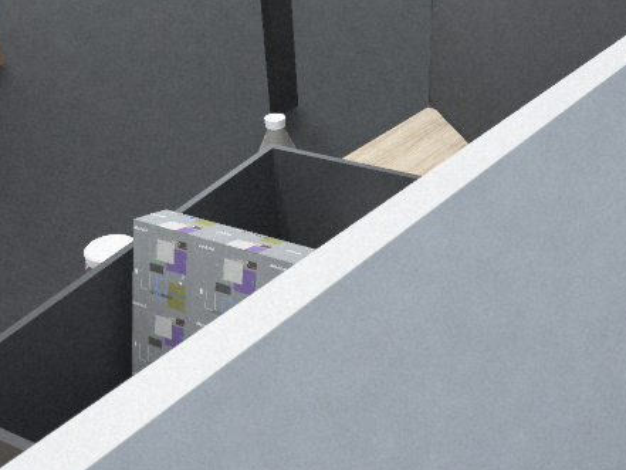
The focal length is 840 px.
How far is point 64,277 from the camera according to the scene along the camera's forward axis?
2391mm

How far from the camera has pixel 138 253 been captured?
95.4cm

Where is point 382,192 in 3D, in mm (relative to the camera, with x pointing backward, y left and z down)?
(-1131, -94, -57)

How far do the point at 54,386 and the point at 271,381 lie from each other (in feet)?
2.25

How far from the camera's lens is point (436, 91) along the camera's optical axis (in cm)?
145.4

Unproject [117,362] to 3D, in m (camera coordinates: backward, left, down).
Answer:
(-1.000, 0.231, 0.151)

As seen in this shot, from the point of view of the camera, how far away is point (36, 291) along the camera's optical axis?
233.7cm

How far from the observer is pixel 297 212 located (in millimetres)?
1228

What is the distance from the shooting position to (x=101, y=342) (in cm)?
96.8

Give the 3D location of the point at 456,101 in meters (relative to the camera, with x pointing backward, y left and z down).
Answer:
(-1.370, -0.234, -0.217)

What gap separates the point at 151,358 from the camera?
98.2 cm

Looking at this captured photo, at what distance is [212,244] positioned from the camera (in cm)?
89.8

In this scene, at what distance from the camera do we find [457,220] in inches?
14.76
